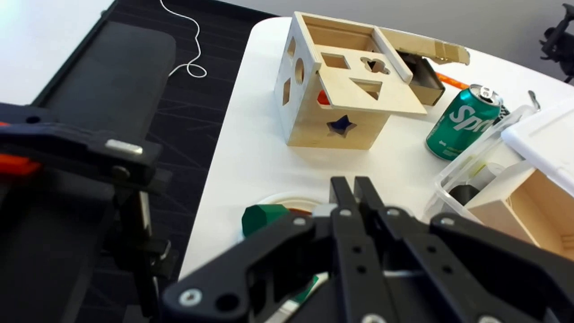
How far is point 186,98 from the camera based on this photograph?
5.948 feet

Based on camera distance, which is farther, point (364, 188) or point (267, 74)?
point (267, 74)

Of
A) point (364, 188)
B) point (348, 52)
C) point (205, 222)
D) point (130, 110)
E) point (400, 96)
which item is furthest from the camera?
point (348, 52)

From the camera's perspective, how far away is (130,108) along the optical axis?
0.836 feet

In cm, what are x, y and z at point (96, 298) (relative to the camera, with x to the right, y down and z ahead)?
(-60.7, 42.8, 103.5)

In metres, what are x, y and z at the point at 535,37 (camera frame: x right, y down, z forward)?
(1.707, -0.865, 2.284)

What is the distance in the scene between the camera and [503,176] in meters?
0.434

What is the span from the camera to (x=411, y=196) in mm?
489

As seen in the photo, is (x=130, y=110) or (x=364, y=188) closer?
(x=364, y=188)

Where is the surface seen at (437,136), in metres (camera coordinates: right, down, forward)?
(0.249, -0.043, 0.555)

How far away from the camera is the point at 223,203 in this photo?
0.398 m

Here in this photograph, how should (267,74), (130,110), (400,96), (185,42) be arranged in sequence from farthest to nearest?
1. (185,42)
2. (267,74)
3. (400,96)
4. (130,110)

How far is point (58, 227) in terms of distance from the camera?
0.592 ft

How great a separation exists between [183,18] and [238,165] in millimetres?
2311

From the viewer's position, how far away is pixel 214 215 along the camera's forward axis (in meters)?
0.384

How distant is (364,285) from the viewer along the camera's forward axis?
8.1cm

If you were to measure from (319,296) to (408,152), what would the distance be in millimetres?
513

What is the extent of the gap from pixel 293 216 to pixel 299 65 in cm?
37.8

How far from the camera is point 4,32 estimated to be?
26.8 centimetres

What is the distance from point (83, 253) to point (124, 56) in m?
0.193

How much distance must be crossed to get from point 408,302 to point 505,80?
1.012 m

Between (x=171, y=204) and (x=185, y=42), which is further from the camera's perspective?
(x=185, y=42)
